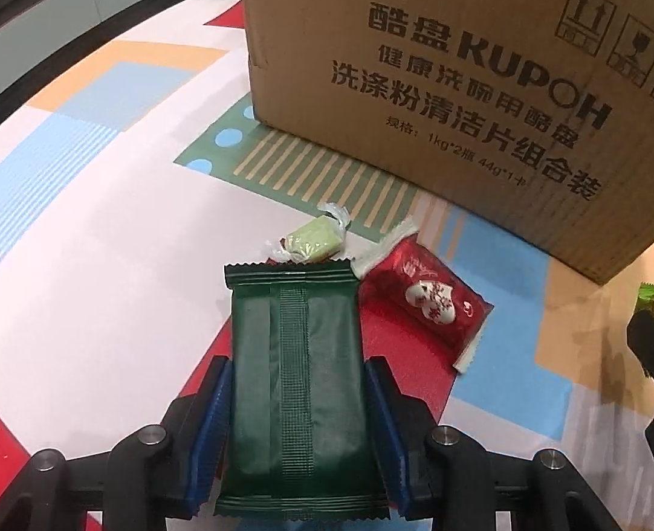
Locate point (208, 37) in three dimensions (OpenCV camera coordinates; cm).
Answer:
(-11.0, -22.2, 29.8)

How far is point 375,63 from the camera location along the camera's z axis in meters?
0.145

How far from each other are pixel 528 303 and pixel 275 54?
0.580 feet

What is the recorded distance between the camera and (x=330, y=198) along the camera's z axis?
0.628ft

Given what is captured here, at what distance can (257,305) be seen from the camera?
128mm

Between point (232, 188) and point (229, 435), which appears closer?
point (229, 435)

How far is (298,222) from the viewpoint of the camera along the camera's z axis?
18.3 cm

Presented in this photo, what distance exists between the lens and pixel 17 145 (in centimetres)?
21.4

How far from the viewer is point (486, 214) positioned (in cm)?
18.3

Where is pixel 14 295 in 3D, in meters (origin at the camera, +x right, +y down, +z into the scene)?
(-0.169, 0.016, 0.149)

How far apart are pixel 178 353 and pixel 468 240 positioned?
149 mm

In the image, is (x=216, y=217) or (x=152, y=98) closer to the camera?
(x=216, y=217)

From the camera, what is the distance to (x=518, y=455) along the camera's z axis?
0.128m

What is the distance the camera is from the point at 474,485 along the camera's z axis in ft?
0.202

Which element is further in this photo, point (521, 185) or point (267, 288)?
point (521, 185)

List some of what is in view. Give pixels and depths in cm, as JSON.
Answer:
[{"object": "pale green wrapped candy", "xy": [315, 241], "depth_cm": 16.3}, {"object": "dark green snack packet", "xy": [298, 405], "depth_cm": 10.8}, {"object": "red packet", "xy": [423, 298], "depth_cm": 14.4}, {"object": "low grey cabinet", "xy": [60, 12], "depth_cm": 73.3}]

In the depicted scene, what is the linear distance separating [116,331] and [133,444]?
0.310 ft

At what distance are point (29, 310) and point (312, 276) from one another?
14.8 cm
